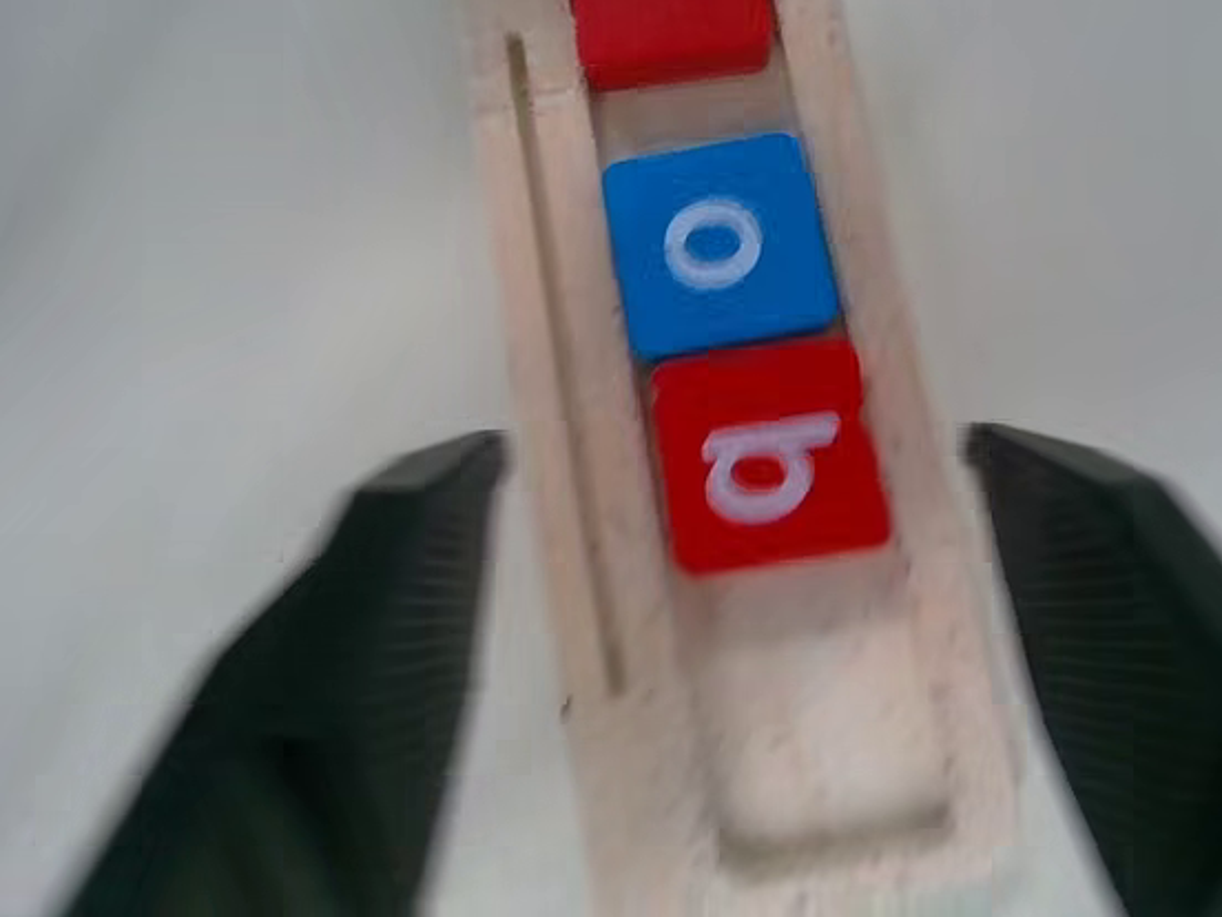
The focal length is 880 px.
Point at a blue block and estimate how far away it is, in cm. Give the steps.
Pixel: (716, 224)
Endpoints: (616, 264), (819, 226)
Span in the image = sqrt((819 - 616)^2 + (264 - 226)^2) = 207 px
True span ≈ 3.0 cm
Depth = focal length * true span / span in the image = 880 * 3.0 / 207 = 12.8 cm
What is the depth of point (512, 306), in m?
0.13
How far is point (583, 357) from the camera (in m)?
0.13
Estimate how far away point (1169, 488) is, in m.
0.08
